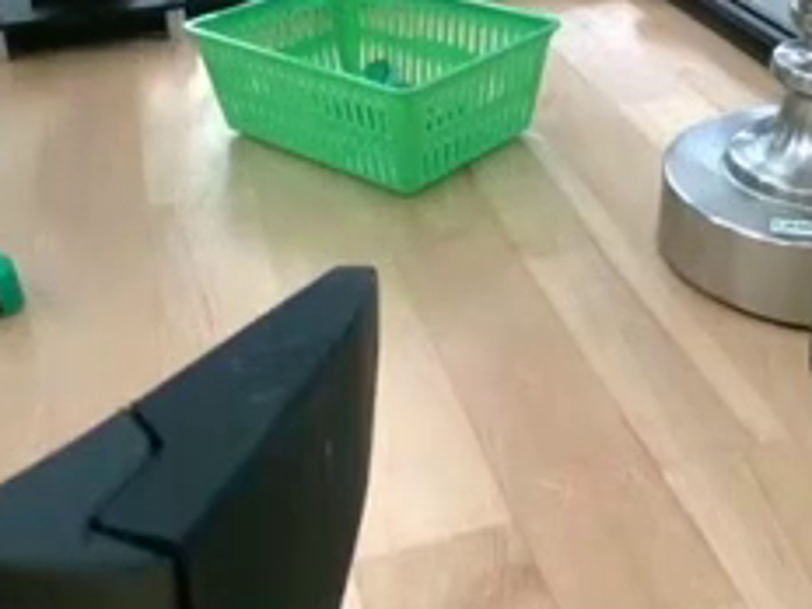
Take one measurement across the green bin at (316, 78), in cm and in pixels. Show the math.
True size: about 16.1 cm
Edge pixels: (198, 41), (529, 116)
Size in the image = sqrt((529 - 198)^2 + (116 - 41)^2) = 339 px
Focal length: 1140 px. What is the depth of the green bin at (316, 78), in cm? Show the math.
Depth = focal length * true size / size in the image = 1140 * 16.1 / 339 = 54.1 cm
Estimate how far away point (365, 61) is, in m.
0.619
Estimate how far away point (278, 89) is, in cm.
52.4
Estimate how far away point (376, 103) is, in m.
0.484
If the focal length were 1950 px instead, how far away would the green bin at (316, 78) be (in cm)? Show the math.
Depth = focal length * true size / size in the image = 1950 * 16.1 / 339 = 92.6 cm
